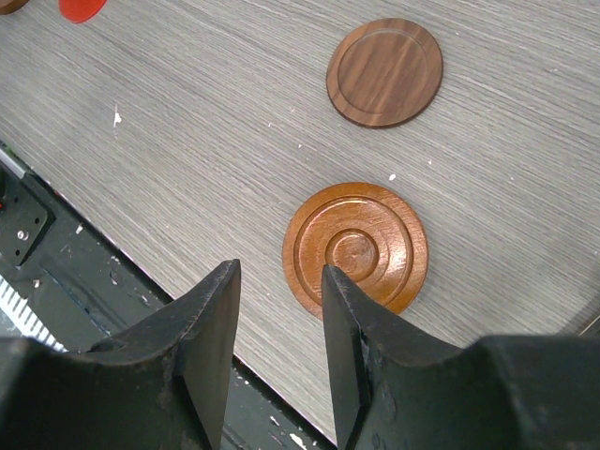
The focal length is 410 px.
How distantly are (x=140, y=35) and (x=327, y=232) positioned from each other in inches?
11.24

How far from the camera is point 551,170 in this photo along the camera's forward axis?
28.3cm

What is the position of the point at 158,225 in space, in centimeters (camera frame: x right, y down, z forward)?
(-13.1, 0.0, 37.1)

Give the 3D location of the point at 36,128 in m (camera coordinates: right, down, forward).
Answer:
(-0.291, -0.106, 0.433)

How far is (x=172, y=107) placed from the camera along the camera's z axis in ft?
1.256

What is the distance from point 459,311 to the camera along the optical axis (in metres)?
0.289

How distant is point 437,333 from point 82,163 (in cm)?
36.9

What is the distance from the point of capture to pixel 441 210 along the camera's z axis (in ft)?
0.988

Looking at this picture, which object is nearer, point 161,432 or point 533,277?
point 161,432

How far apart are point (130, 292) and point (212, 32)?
0.842 feet

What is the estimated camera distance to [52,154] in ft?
1.381

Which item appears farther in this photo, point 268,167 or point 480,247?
point 268,167

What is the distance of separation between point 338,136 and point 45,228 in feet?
1.021

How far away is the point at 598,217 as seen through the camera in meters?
0.272

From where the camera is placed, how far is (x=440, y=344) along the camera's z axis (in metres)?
0.075

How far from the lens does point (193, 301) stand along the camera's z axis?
10.1cm

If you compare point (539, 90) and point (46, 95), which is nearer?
point (539, 90)
